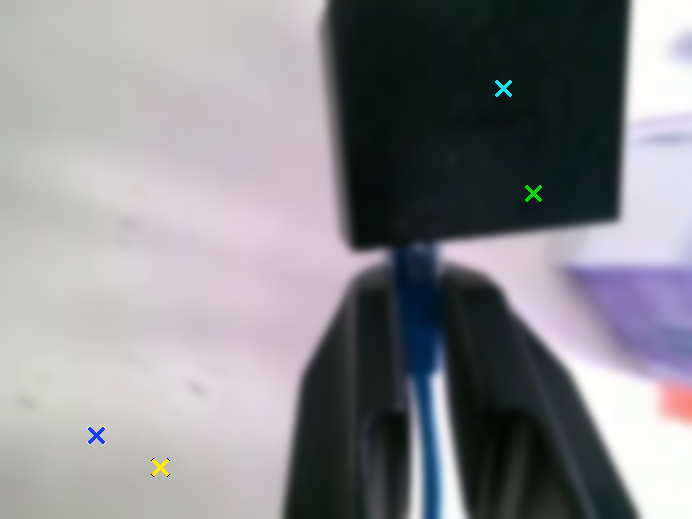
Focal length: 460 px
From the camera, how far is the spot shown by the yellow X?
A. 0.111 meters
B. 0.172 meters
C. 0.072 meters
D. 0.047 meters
A
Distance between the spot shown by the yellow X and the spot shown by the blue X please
0.017 meters
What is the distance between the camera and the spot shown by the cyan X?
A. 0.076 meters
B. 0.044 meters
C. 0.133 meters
A
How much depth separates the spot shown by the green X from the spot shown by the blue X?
0.024 meters
